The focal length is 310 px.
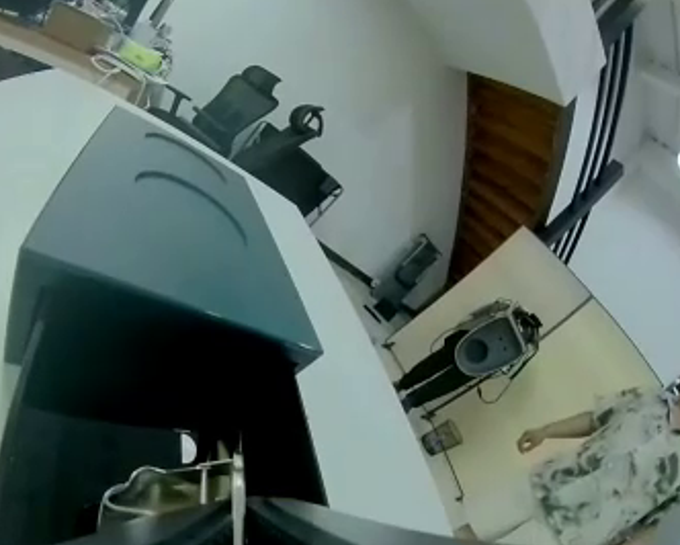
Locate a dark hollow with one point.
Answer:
[132, 400]

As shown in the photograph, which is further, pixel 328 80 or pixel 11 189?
pixel 328 80

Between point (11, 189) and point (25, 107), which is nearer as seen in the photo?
point (11, 189)

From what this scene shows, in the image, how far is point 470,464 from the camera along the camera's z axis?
2969 mm

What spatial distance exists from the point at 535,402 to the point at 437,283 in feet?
12.93

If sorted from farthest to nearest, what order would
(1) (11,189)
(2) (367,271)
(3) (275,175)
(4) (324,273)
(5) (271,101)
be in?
(2) (367,271)
(3) (275,175)
(5) (271,101)
(4) (324,273)
(1) (11,189)

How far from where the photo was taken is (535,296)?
3.33 meters

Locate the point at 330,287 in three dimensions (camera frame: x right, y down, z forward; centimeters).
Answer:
(-1.7, 2.9, 60.0)

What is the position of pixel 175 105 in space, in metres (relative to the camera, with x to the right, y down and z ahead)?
(-1.384, -1.600, 2.505)

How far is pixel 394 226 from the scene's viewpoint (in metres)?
5.32

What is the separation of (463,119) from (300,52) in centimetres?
258.4

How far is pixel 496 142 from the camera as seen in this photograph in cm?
436.9

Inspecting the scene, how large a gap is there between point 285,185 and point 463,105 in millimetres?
2973

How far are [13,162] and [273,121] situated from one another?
3.81 metres

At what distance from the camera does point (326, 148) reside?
4084 millimetres

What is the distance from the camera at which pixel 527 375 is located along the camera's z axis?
3056mm

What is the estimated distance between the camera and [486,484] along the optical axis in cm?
277.9

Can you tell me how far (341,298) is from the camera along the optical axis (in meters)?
0.60
